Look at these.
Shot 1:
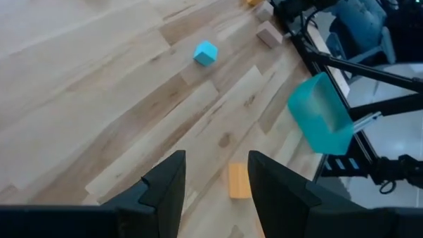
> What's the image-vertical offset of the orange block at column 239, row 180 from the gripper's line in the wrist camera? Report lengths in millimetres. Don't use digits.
one hundred seventy-nine millimetres down
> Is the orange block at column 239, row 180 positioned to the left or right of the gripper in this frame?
right
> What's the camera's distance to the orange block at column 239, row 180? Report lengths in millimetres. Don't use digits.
four hundred four millimetres
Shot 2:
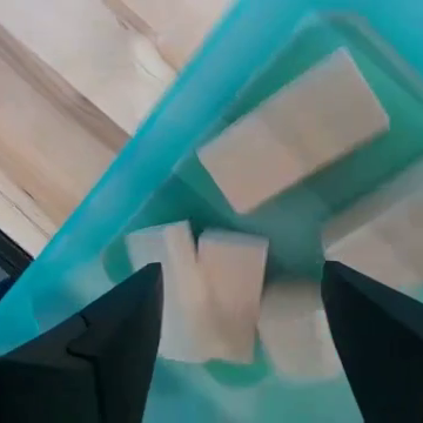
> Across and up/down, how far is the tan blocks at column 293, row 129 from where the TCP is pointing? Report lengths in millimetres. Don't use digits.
eighteen millimetres right, then thirty-seven millimetres up
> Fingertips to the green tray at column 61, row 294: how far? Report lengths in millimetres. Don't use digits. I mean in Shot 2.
one hundred forty-four millimetres
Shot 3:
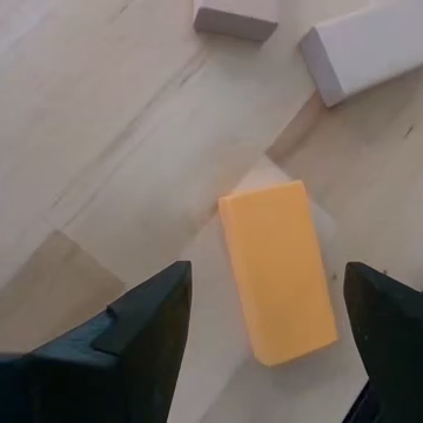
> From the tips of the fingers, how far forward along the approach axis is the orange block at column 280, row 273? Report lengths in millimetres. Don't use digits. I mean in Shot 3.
twenty-two millimetres
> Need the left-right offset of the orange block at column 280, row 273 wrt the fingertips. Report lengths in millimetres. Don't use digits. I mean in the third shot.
four millimetres right
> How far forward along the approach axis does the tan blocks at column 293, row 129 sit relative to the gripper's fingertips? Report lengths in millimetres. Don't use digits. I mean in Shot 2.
thirty-six millimetres
